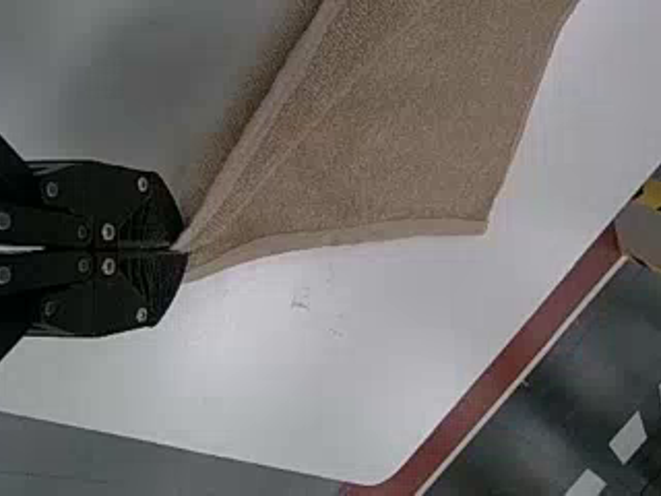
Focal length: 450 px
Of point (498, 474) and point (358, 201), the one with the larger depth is point (498, 474).
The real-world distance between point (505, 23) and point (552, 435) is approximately 444.7 centimetres.
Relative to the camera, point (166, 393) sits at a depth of 30.2 centimetres.
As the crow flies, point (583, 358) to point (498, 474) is 116.0 centimetres.
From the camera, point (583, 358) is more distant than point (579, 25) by 305.6 centimetres.
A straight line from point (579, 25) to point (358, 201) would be 23.3 centimetres long.
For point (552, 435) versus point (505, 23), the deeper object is point (552, 435).
